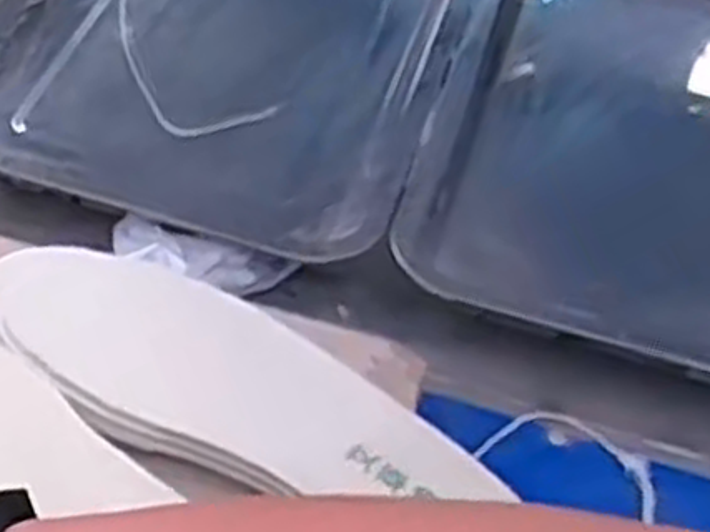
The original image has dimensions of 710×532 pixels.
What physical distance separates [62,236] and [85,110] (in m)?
0.08

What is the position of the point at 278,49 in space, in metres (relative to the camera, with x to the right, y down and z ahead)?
(-0.050, -0.137, 0.764)

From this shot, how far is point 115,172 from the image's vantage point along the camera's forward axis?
64.6cm

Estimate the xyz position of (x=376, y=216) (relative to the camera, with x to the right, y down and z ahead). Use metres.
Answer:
(0.009, -0.025, 0.634)

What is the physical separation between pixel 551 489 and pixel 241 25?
359 millimetres

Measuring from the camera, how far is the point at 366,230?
627 millimetres

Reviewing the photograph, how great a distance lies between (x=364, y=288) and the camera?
66.7 centimetres

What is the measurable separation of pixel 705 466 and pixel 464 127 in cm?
22.4

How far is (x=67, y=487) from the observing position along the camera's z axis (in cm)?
47.0

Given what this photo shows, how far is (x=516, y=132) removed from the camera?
739 millimetres

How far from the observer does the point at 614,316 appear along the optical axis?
0.65 m

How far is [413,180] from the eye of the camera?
65.4cm

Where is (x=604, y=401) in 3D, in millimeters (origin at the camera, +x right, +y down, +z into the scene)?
(119, 68, 628)

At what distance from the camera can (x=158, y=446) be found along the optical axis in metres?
0.50

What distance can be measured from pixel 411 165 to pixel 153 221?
0.471 ft

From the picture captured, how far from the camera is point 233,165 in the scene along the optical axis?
664 millimetres
